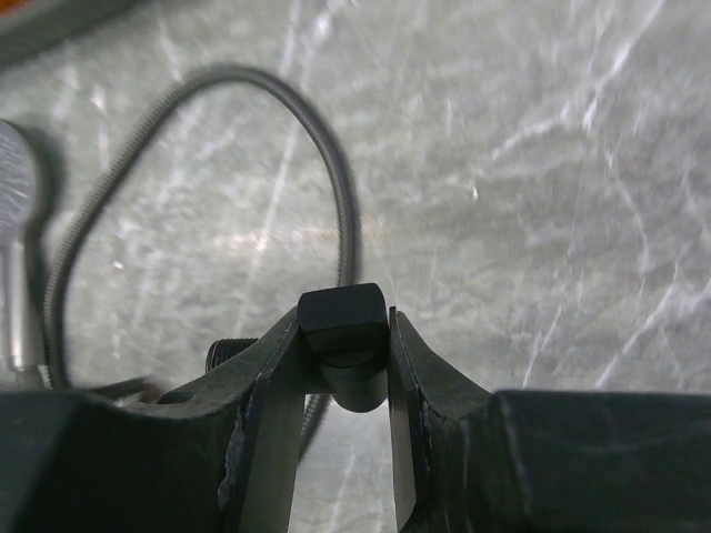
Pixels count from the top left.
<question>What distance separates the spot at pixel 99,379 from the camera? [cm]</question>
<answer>41.6 centimetres</answer>
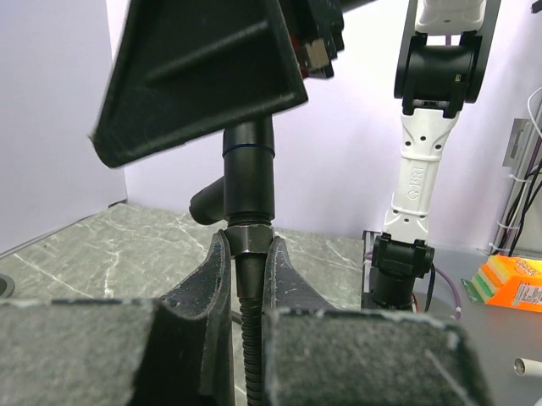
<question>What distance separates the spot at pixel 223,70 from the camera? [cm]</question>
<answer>10.7 centimetres</answer>
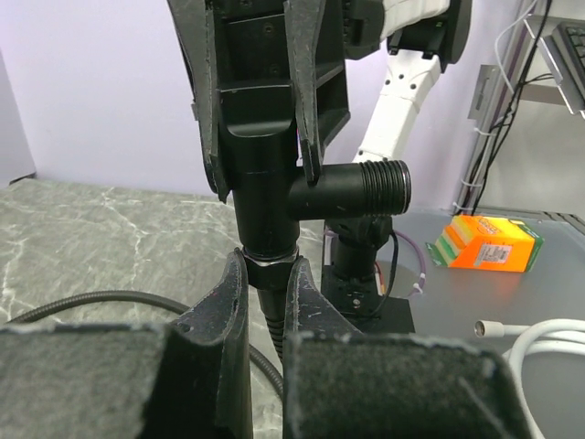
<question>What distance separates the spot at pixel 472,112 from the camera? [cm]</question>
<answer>71.8 centimetres</answer>
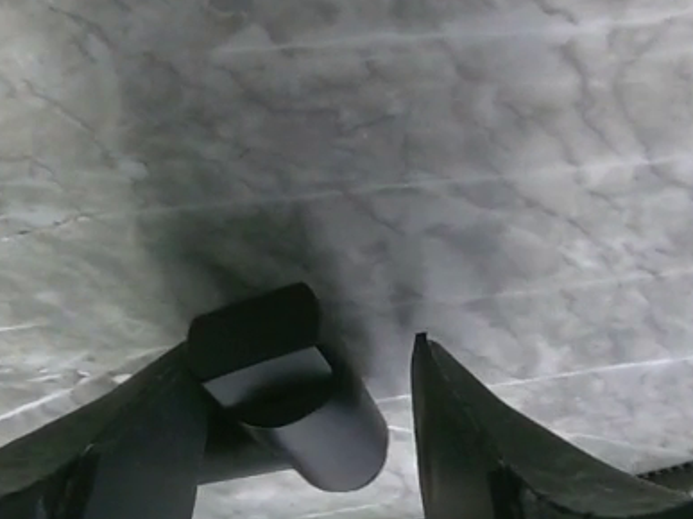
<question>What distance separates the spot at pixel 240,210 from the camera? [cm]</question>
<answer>11.8 centimetres</answer>
